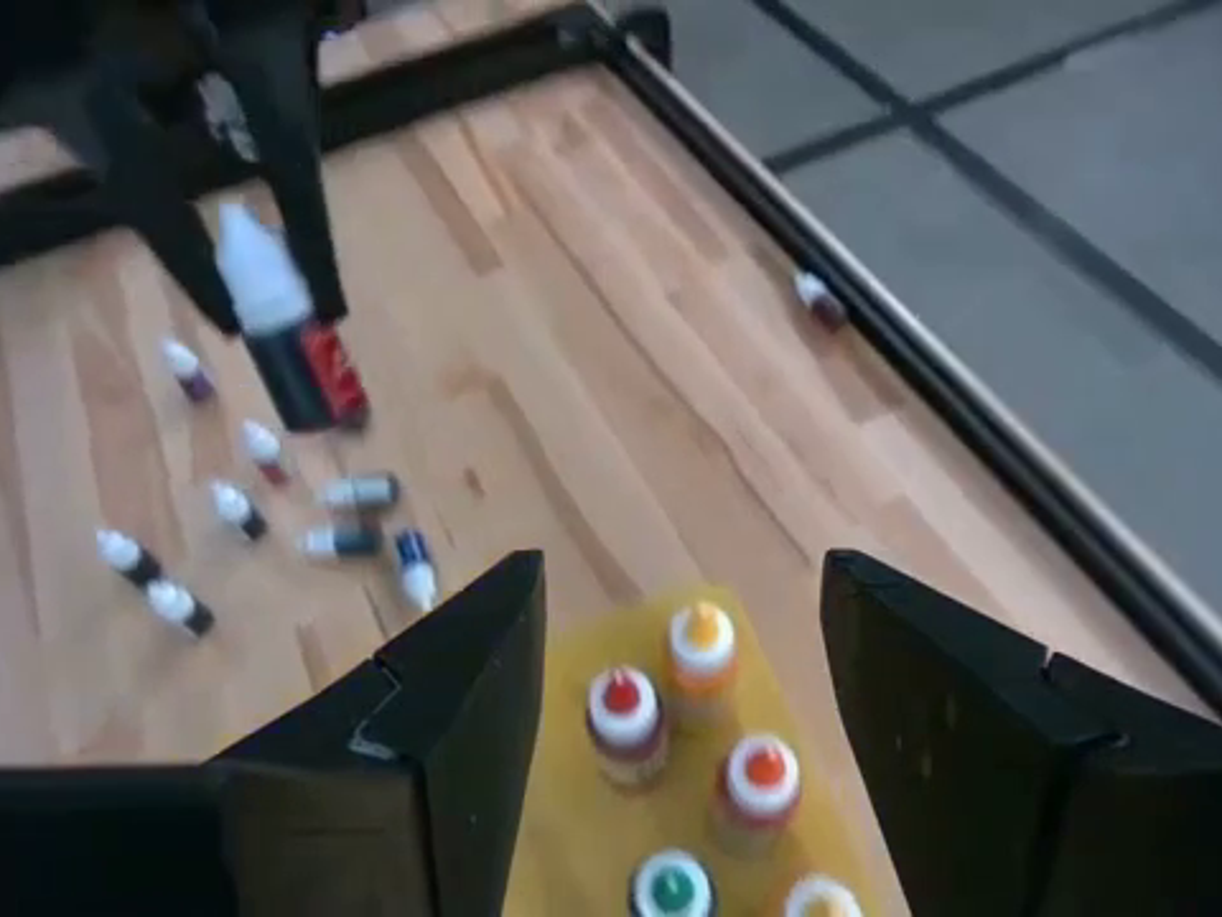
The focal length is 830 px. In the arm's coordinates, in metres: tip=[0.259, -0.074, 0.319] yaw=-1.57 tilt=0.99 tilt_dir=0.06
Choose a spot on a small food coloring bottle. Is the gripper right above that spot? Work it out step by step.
Small food coloring bottle: pixel (296, 332)
Going straight down, the gripper lands at: (715, 913)
Offset right in the picture ≈ -0.078 m
Offset up in the picture ≈ 0.069 m
Picture right, in the arm's axes = (cos(yaw), sin(yaw)) = (cos(-1.57), sin(-1.57)) = (0.001, -1.000)
Picture up, in the arm's axes = (-sin(yaw), cos(yaw)) = (1.000, 0.001)
Move = offset right × picture right + offset up × picture up = -0.078 × (0.001, -1.000) + 0.069 × (1.000, 0.001) = (0.069, 0.078) m
Goal = tip + move = (0.259, -0.074) + (0.069, 0.078) = (0.328, 0.004) m
Length of the move = √(0.069² + 0.078²) = 0.104 m
Lined up (within 0.02 m)? 0.104 ≥ 0.02, so no
